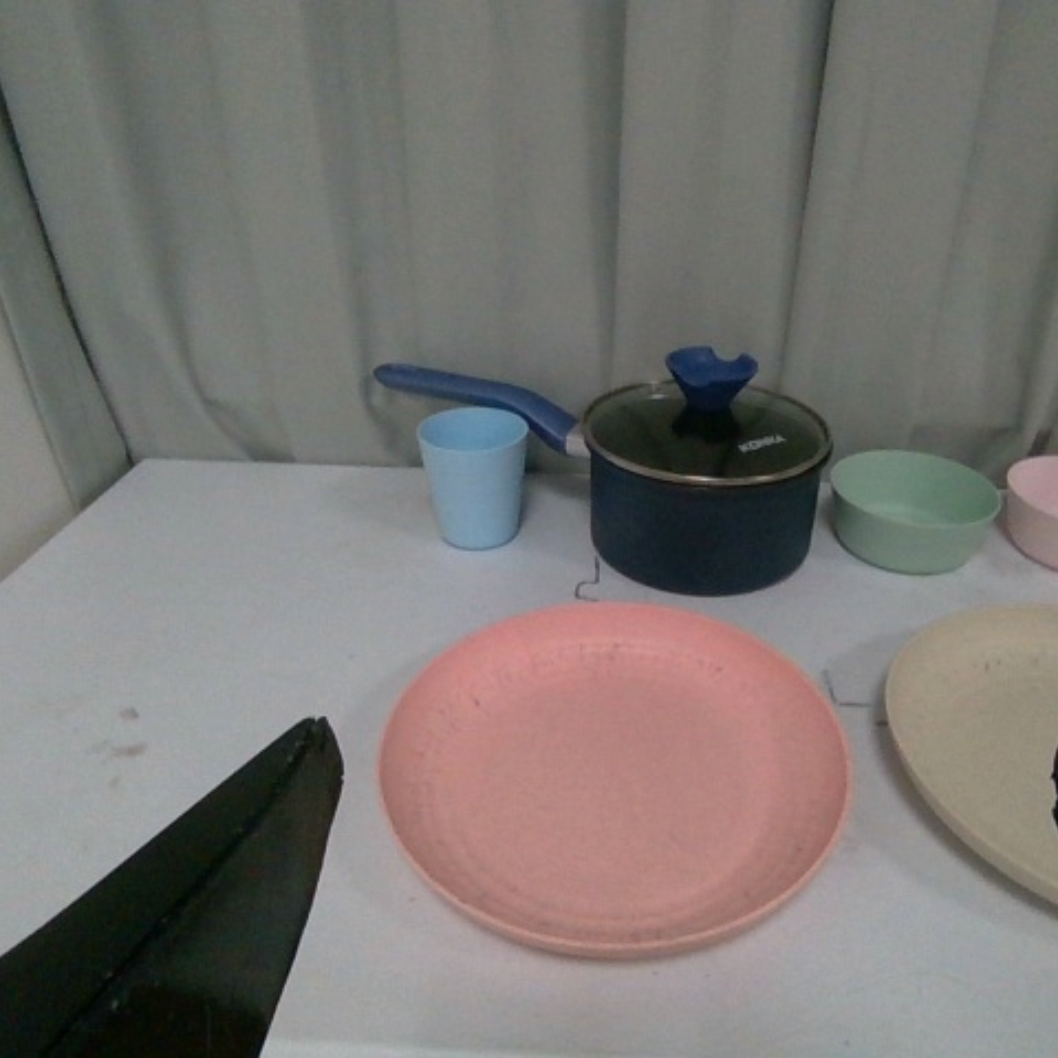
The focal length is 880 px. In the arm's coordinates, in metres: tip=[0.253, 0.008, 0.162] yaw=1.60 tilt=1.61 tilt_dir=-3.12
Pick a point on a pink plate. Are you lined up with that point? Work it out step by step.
Pink plate: pixel (616, 776)
Where the gripper would land if it went straight down: below the picture
Gap right in the picture ≈ 0.009 m
Gap up in the picture ≈ 0.254 m
Picture right, in the arm's axes = (cos(yaw), sin(yaw)) = (cos(1.60), sin(1.60)) = (-0.029, 1.000)
Picture up, in the arm's axes = (-sin(yaw), cos(yaw)) = (-1.000, -0.029)
Move = gap right × picture right + gap up × picture up = 0.009 × (-0.029, 1.000) + 0.254 × (-1.000, -0.029) = (-0.254, 0.002) m
Goal = tip + move = (0.253, 0.008) + (-0.254, 0.002) = (-0.001, 0.010) m
Length of the move = √((-0.254)² + 0.002²) = 0.254 m
Lined up (within 0.02 m)? 0.254 ≥ 0.02, so no
